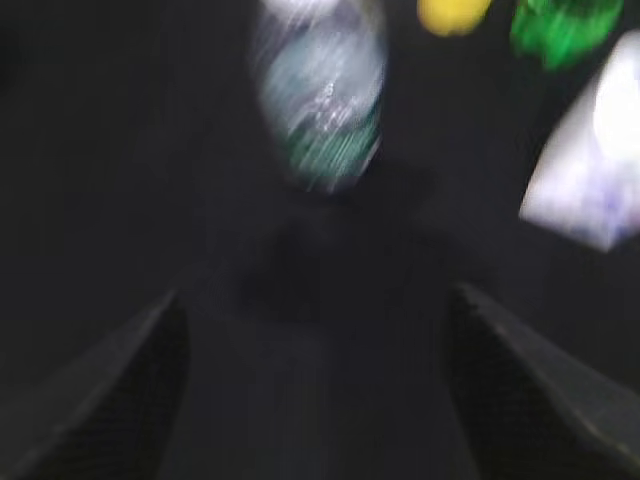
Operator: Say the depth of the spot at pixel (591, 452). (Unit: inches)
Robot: approximately 2.4 inches
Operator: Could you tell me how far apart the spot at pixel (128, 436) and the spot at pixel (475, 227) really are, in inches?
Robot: approximately 8.8 inches
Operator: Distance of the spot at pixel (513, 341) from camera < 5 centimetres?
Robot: no
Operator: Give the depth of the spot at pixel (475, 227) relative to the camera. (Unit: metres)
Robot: approximately 0.272 metres
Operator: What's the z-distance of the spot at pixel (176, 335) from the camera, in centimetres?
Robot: approximately 11.0 centimetres
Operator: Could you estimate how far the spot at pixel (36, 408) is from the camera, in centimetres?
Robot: approximately 7.0 centimetres
